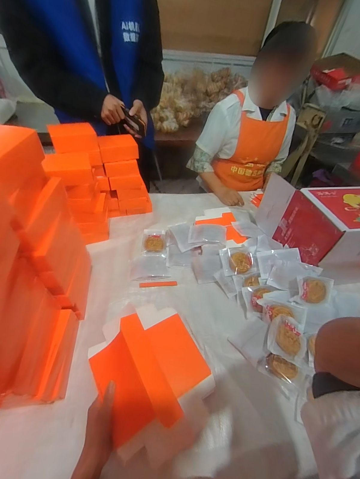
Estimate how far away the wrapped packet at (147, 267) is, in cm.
66.0
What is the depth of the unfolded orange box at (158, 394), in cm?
44.8
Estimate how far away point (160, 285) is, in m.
0.641
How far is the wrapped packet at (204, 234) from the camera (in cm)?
73.6
